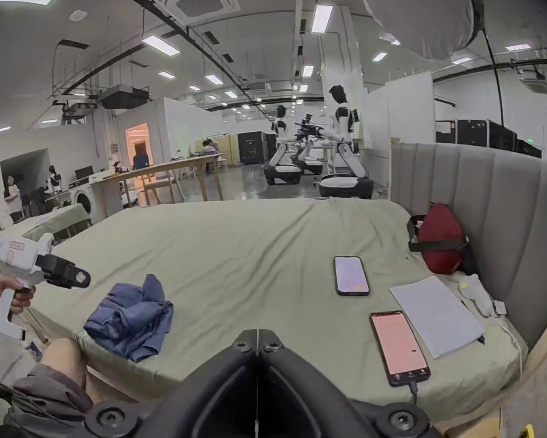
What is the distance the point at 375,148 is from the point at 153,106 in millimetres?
7025

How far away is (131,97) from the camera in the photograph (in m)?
5.27

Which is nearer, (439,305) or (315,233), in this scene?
(439,305)

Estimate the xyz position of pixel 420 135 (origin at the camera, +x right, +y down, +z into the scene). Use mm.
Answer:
(1867, -1104, 2183)

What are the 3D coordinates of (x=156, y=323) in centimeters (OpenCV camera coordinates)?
(-23.5, 20.7, 34.8)

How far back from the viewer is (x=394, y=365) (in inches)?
10.00

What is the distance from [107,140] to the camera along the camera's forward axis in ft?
19.39

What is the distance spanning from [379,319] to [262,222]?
647mm

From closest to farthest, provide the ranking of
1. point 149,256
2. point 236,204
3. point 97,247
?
1. point 149,256
2. point 97,247
3. point 236,204

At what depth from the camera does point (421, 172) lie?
763 mm

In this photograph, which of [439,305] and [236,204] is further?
[236,204]

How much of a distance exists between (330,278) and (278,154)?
3.75 metres

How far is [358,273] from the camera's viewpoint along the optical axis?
1.669ft

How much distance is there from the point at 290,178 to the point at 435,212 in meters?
3.56

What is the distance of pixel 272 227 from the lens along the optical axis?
0.85 m

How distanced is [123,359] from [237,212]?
88.5cm

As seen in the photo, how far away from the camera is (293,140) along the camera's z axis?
378.3 cm

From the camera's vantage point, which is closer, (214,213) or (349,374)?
(349,374)

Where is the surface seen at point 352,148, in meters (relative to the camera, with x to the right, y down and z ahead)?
(1.009, -0.919, 2.534)

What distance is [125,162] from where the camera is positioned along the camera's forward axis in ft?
21.57

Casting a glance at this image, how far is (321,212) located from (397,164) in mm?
521

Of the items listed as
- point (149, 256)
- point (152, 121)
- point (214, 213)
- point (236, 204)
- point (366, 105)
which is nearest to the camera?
point (149, 256)

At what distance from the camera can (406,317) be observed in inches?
13.61
